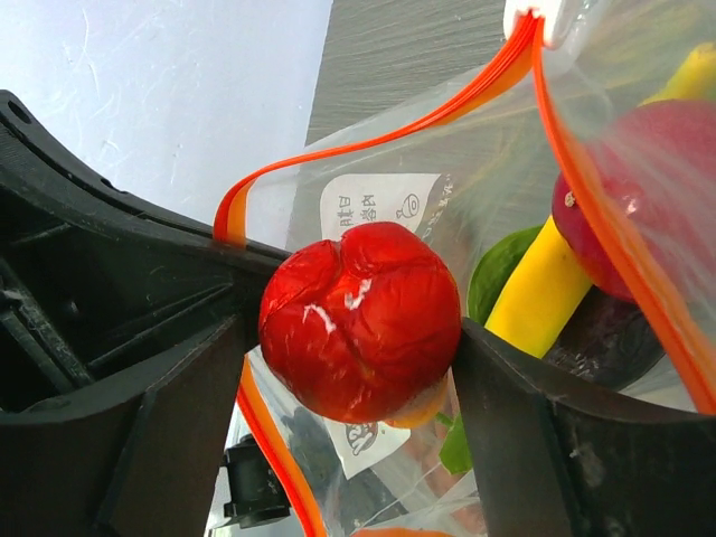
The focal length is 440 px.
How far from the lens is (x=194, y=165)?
0.646m

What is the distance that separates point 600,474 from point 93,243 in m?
0.134

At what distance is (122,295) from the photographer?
13.5cm

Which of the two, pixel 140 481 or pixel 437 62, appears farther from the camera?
pixel 437 62

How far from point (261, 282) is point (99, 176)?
0.063 meters

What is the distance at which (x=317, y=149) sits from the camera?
0.641 meters

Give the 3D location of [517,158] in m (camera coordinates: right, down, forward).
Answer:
(0.134, -0.094, 0.355)

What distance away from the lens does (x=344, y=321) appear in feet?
0.391

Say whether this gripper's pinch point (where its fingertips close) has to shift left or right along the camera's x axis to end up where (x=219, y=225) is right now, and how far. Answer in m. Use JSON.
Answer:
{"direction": "left", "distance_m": 0.042}

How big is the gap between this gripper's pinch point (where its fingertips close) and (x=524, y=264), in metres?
0.111

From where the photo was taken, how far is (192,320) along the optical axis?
5.71 inches

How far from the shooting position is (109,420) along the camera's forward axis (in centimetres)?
6.8

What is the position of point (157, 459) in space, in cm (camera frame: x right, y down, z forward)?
(-3.8, 3.6, 8.4)

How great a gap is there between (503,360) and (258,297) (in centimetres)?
8.5

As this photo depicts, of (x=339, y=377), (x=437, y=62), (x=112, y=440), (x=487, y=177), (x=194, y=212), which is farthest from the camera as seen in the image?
(x=194, y=212)

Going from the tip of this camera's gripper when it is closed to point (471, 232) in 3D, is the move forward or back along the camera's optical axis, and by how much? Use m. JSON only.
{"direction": "forward", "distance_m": 0.237}

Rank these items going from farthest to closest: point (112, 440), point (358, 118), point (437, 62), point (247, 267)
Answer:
1. point (358, 118)
2. point (437, 62)
3. point (247, 267)
4. point (112, 440)

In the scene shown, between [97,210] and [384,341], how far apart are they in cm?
8.9

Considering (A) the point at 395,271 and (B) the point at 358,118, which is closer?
(A) the point at 395,271

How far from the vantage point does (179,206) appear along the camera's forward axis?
65.2 centimetres

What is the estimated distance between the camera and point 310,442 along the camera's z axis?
1.813ft

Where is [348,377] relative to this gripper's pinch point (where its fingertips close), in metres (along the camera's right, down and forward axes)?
(0.001, 0.011, -0.029)

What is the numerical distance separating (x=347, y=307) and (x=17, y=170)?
0.090 metres

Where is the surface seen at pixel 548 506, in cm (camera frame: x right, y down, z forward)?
(3.5, 4.1, 7.6)

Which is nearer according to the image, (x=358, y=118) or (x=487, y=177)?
(x=487, y=177)

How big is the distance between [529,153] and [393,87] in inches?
8.48

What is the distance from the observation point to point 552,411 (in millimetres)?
75
